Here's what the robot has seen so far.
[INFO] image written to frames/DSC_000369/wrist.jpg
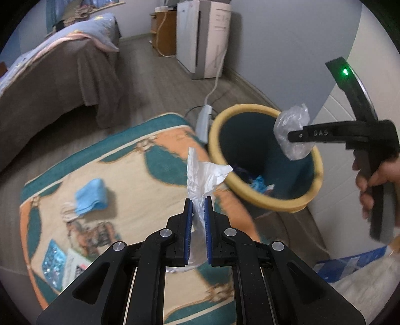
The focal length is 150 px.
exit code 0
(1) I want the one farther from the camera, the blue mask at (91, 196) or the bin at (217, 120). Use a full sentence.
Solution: Of the blue mask at (91, 196) and the bin at (217, 120), the more distant from the viewpoint is the bin.
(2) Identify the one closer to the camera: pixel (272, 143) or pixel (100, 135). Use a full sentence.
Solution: Between pixel (272, 143) and pixel (100, 135), the one closer to the camera is pixel (272, 143).
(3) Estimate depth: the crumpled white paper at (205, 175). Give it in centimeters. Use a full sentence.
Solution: As far as I can tell, the crumpled white paper at (205, 175) is 13.8 centimeters from the camera.
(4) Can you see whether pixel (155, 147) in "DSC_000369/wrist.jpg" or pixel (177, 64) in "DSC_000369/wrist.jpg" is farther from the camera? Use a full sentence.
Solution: Between pixel (155, 147) in "DSC_000369/wrist.jpg" and pixel (177, 64) in "DSC_000369/wrist.jpg", the object deeper in the scene is pixel (177, 64) in "DSC_000369/wrist.jpg".
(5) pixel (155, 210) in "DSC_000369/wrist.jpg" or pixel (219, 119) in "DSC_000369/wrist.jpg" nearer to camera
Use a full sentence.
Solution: For pixel (155, 210) in "DSC_000369/wrist.jpg" versus pixel (219, 119) in "DSC_000369/wrist.jpg", closer to the camera is pixel (155, 210) in "DSC_000369/wrist.jpg".
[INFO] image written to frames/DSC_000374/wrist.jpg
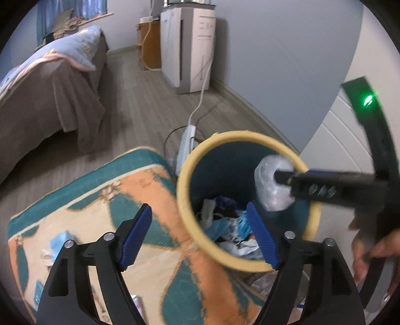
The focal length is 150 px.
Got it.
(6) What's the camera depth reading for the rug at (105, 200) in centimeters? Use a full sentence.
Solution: From the lens, the rug at (105, 200) is about 22.6 centimeters away.
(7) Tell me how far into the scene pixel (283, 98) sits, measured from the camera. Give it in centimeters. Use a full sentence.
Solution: The distance between the camera and pixel (283, 98) comes out to 53.4 centimeters.
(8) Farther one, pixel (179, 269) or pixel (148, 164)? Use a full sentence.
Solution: Between pixel (148, 164) and pixel (179, 269), the one that lies farther from the camera is pixel (148, 164).
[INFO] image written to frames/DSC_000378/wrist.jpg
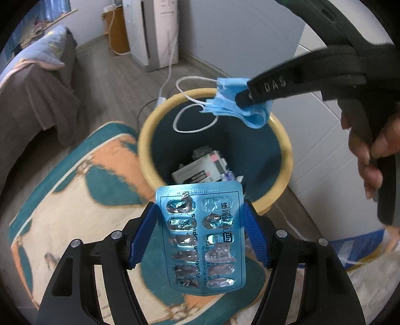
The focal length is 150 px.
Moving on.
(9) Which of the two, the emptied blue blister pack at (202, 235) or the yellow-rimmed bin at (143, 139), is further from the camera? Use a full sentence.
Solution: Between the yellow-rimmed bin at (143, 139) and the emptied blue blister pack at (202, 235), the one that lies farther from the camera is the yellow-rimmed bin.
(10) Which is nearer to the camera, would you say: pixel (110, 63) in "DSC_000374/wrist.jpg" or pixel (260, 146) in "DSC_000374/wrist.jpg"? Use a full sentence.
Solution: Of pixel (110, 63) in "DSC_000374/wrist.jpg" and pixel (260, 146) in "DSC_000374/wrist.jpg", the shallower in depth is pixel (260, 146) in "DSC_000374/wrist.jpg".
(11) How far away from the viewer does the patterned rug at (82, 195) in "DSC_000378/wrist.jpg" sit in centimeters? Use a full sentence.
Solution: The patterned rug at (82, 195) in "DSC_000378/wrist.jpg" has a depth from the camera of 21.2 centimeters.
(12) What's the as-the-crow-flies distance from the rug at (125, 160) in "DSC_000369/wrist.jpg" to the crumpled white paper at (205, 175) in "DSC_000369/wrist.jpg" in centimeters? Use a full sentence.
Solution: Taking depth into account, the rug at (125, 160) in "DSC_000369/wrist.jpg" and the crumpled white paper at (205, 175) in "DSC_000369/wrist.jpg" are 20.1 centimeters apart.
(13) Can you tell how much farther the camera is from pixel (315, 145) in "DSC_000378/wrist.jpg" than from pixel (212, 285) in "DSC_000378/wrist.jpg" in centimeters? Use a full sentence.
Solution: Relative to pixel (212, 285) in "DSC_000378/wrist.jpg", pixel (315, 145) in "DSC_000378/wrist.jpg" is further back by 23.0 centimeters.
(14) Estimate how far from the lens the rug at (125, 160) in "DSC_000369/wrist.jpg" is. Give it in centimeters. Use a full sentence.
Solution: The rug at (125, 160) in "DSC_000369/wrist.jpg" is at a depth of 27.2 centimeters.
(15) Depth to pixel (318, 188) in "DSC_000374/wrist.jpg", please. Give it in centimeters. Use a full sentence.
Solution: Pixel (318, 188) in "DSC_000374/wrist.jpg" sits 9.0 centimeters from the camera.
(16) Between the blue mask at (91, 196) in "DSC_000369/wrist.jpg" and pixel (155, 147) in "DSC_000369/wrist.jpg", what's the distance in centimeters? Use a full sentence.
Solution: Taking depth into account, the blue mask at (91, 196) in "DSC_000369/wrist.jpg" and pixel (155, 147) in "DSC_000369/wrist.jpg" are 15.2 centimeters apart.
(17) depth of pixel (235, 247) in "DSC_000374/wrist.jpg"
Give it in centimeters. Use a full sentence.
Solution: The distance between the lens and pixel (235, 247) in "DSC_000374/wrist.jpg" is 34.3 centimeters.
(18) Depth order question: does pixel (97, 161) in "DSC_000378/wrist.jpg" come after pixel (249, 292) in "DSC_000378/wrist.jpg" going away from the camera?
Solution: Yes.
